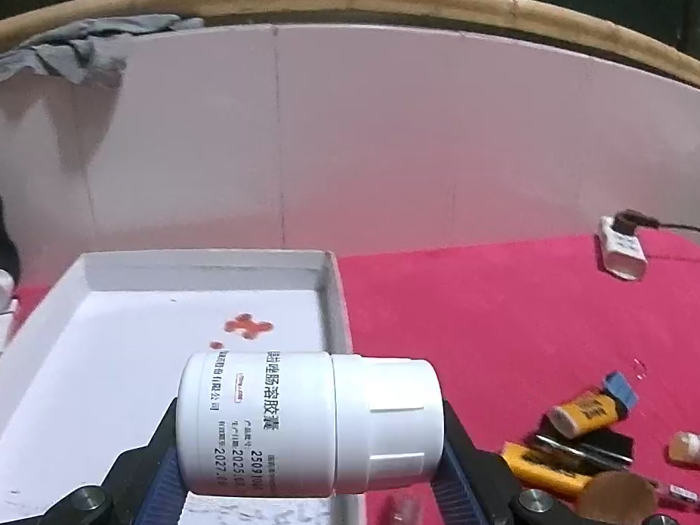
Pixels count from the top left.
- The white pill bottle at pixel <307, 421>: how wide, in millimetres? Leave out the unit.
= 33
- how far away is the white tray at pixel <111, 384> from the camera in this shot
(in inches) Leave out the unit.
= 12.9
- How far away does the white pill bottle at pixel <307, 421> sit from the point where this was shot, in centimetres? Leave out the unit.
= 9.4
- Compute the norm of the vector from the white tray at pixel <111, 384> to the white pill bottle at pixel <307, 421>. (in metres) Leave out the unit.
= 0.282
